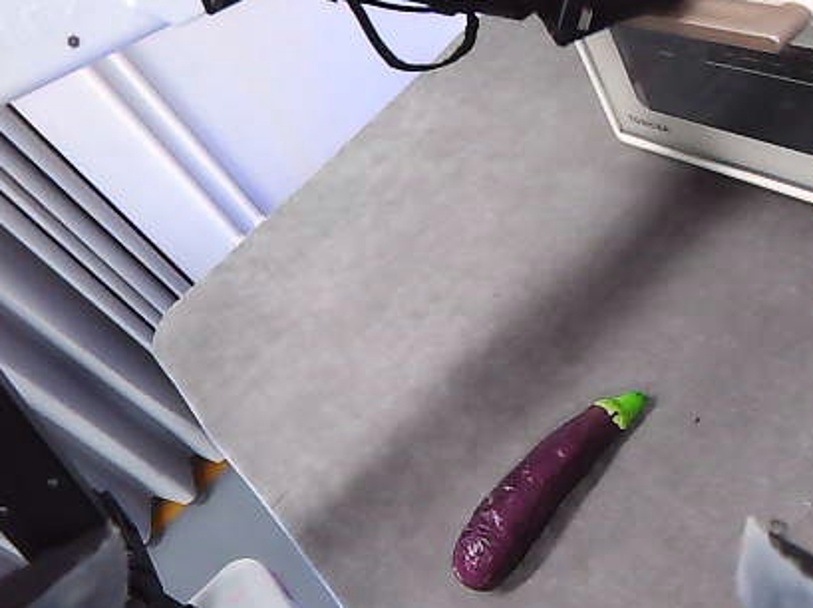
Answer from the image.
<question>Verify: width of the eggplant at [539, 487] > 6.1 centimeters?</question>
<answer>No.</answer>
